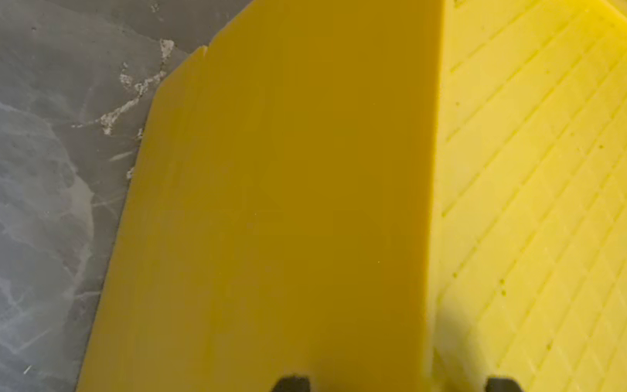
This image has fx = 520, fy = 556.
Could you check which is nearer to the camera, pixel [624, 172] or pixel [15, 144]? Pixel [624, 172].
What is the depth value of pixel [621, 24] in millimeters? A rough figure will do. 145 millimetres.
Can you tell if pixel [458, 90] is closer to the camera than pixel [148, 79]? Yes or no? Yes.
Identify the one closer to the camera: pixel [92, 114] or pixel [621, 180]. Pixel [621, 180].
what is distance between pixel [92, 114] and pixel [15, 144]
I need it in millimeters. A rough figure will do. 34 millimetres.
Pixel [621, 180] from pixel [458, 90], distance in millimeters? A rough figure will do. 67 millimetres.
